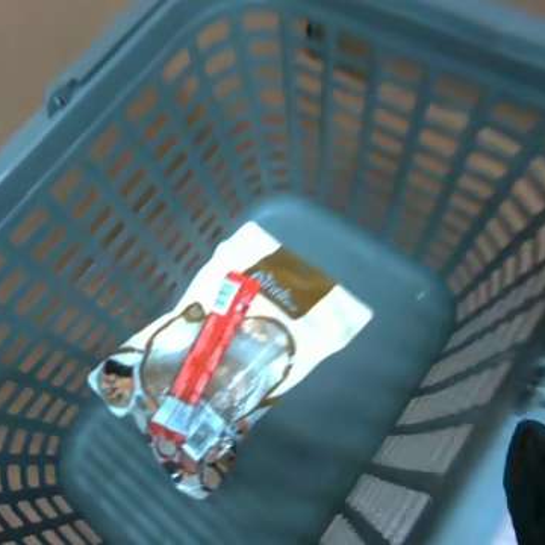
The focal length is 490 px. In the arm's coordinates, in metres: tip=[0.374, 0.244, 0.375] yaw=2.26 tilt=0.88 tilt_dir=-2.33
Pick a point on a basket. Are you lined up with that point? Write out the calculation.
Basket: pixel (456, 146)
Spot straight below the gripper: (293, 482)
Offset right in the picture ≈ 0.117 m
Offset up in the picture ≈ 0.197 m
Picture right, in the arm's axes = (cos(yaw), sin(yaw)) = (cos(2.26), sin(2.26)) = (-0.636, 0.772)
Picture up, in the arm's axes = (-sin(yaw), cos(yaw)) = (-0.772, -0.636)
Move = offset right × picture right + offset up × picture up = 0.117 × (-0.636, 0.772) + 0.197 × (-0.772, -0.636) = (-0.226, -0.035) m
Target = tip + move = (0.374, 0.244) + (-0.226, -0.035) = (0.148, 0.209) m
Distance to move = √((-0.226)² + (-0.035)²) = 0.229 m
Lined up (within 0.02 m)? 0.229 ≥ 0.02, so no
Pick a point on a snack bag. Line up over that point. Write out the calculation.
Snack bag: pixel (264, 317)
Spot straight below the gripper: (293, 482)
Offset right in the picture ≈ -0.021 m
Offset up in the picture ≈ 0.138 m
Picture right, in the arm's axes = (cos(yaw), sin(yaw)) = (cos(2.26), sin(2.26)) = (-0.636, 0.772)
Picture up, in the arm's axes = (-sin(yaw), cos(yaw)) = (-0.772, -0.636)
Move = offset right × picture right + offset up × picture up = -0.021 × (-0.636, 0.772) + 0.138 × (-0.772, -0.636) = (-0.093, -0.104) m
Target = tip + move = (0.374, 0.244) + (-0.093, -0.104) = (0.281, 0.140) m
Distance to move = √((-0.093)² + (-0.104)²) = 0.140 m
Lined up already (within 0.02 m)? 0.140 ≥ 0.02, so no
